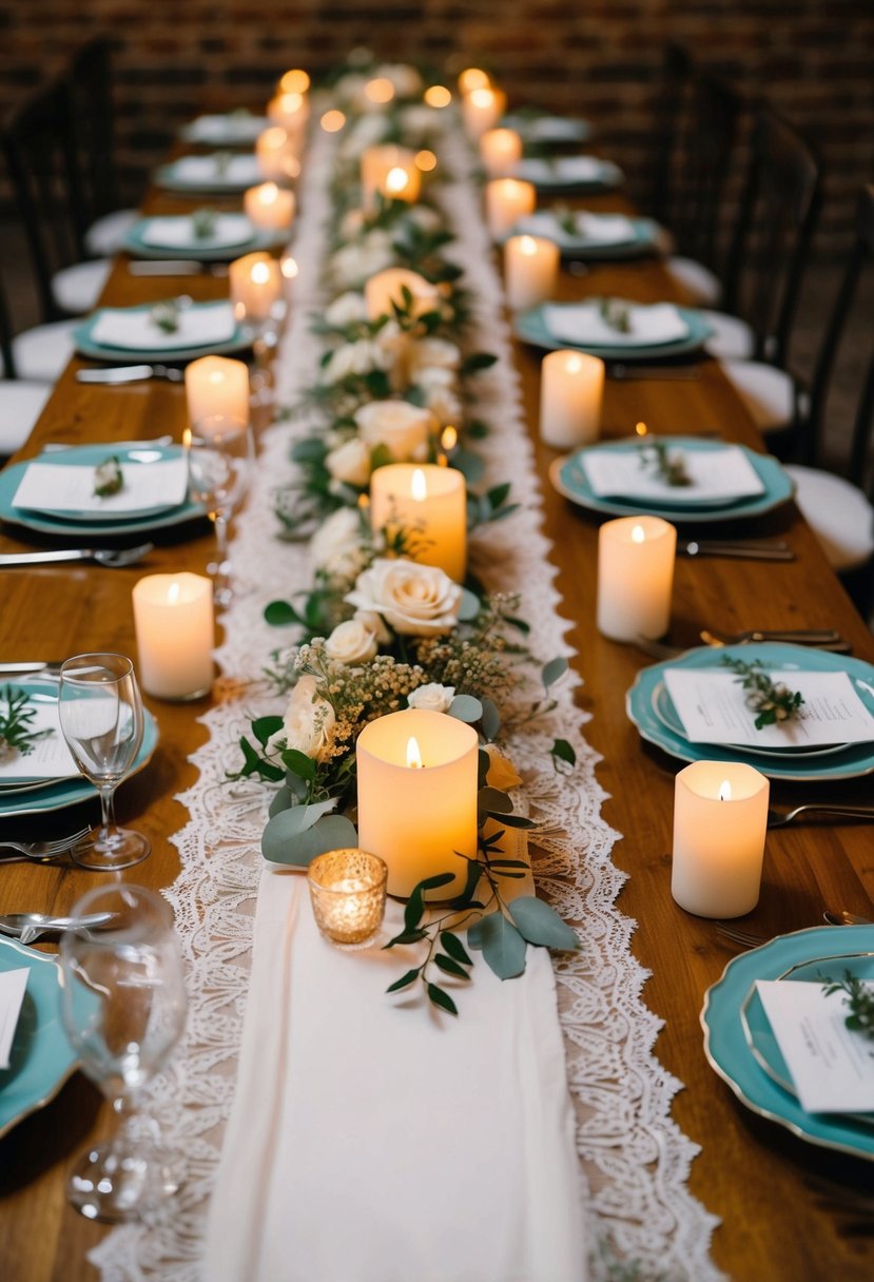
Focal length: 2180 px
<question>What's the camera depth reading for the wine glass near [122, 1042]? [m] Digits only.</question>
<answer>1.4</answer>
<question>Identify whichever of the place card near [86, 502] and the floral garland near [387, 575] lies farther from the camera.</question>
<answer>place card</answer>
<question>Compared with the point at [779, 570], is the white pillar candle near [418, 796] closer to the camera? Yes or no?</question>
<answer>yes</answer>
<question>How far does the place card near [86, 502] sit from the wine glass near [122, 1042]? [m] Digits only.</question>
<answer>0.9</answer>
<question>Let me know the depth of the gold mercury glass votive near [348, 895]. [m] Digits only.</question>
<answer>1.6</answer>
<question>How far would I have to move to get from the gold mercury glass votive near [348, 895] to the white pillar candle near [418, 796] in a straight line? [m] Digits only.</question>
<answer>0.1</answer>
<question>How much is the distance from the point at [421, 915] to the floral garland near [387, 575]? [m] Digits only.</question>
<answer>0.3</answer>
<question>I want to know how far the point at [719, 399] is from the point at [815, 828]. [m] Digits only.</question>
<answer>1.0</answer>
